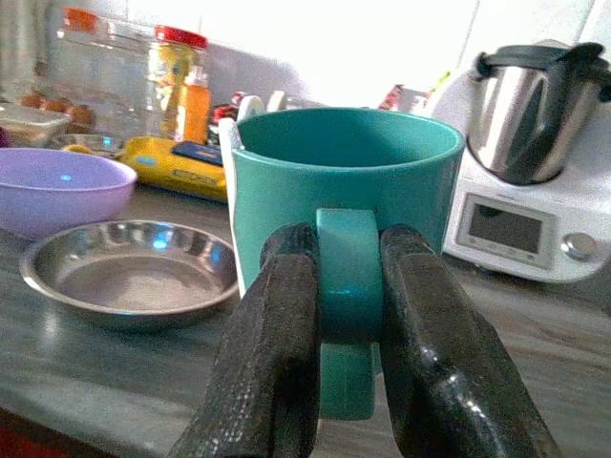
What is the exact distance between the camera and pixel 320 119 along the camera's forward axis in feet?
0.552

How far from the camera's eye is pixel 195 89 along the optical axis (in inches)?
26.04

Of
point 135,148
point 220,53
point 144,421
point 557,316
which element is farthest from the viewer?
point 220,53

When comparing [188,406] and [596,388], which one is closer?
[188,406]

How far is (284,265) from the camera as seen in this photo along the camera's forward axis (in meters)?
0.073

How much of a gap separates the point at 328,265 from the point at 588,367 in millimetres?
386

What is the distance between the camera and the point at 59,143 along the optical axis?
0.630m

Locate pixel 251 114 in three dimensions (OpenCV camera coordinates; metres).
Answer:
(-0.022, -0.044, 0.157)

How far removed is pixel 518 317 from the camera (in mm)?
422

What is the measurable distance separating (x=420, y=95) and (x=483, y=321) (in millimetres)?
770

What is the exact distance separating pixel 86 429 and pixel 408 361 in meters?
0.204

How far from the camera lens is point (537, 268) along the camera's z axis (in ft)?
1.637

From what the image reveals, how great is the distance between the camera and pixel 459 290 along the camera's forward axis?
0.224 feet

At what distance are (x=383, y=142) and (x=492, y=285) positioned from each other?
40.1 centimetres

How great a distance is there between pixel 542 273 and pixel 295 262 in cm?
52.4

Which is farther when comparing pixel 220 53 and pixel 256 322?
pixel 220 53

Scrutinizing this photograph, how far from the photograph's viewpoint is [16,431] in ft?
0.656

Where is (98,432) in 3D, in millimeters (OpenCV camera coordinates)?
(-105, 106, 196)

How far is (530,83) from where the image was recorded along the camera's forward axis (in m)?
0.519

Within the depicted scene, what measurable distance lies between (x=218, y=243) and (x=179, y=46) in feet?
1.932

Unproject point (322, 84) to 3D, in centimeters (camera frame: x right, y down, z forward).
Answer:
(3.5, -29.6, 82.5)

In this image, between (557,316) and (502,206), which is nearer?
(557,316)

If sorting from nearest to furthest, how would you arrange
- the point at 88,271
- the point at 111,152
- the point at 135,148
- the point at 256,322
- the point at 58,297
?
the point at 256,322, the point at 58,297, the point at 88,271, the point at 135,148, the point at 111,152
